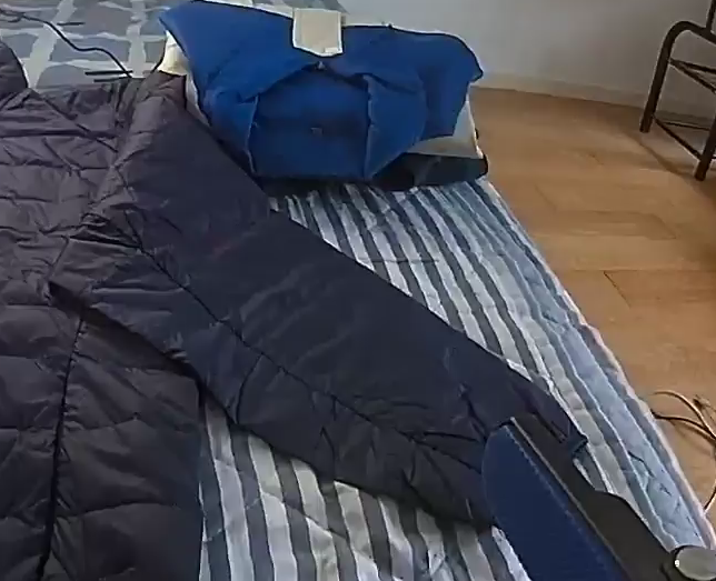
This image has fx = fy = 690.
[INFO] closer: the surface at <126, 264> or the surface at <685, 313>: the surface at <126, 264>
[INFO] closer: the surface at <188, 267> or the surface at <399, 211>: the surface at <188, 267>
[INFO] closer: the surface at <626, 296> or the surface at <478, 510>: the surface at <478, 510>
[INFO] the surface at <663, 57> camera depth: 71.2 in
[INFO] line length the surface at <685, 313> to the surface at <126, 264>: 45.2 in
